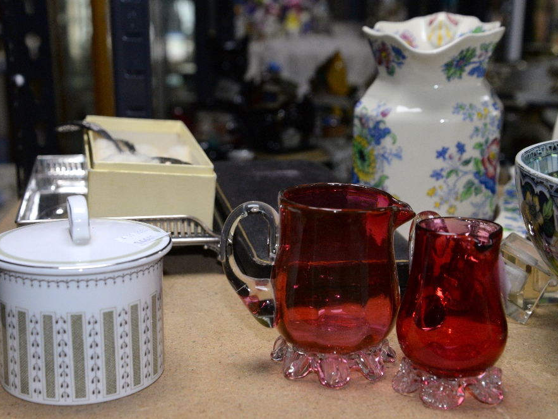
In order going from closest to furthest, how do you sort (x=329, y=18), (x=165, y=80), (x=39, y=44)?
(x=39, y=44) → (x=165, y=80) → (x=329, y=18)

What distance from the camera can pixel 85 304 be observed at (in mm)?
390

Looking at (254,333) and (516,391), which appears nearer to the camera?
(516,391)

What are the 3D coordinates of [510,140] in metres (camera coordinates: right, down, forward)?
(0.76, -0.23, 2.03)

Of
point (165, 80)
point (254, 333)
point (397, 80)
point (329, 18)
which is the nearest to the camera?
point (254, 333)

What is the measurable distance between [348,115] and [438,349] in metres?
1.57

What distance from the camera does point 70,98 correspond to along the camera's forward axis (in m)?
2.13

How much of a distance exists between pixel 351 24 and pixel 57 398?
278 centimetres

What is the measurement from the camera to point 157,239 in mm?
429

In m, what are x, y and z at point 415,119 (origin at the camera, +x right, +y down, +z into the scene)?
(0.15, -0.10, 0.69)

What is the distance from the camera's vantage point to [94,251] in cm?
40

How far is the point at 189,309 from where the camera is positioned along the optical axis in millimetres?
568

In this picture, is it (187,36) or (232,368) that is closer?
(232,368)

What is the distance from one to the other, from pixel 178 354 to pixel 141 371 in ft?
0.20

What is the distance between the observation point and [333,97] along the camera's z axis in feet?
6.62

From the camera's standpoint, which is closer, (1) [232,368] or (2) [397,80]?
(1) [232,368]

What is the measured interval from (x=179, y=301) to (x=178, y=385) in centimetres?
16

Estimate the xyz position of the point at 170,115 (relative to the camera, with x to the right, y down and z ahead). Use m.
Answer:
(-0.32, -0.28, 1.83)

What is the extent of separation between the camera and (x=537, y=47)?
2.84m

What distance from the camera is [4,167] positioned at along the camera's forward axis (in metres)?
2.15

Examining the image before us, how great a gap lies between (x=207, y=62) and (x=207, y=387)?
195 cm

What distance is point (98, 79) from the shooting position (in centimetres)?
106

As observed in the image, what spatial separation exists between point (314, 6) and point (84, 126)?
2235 mm
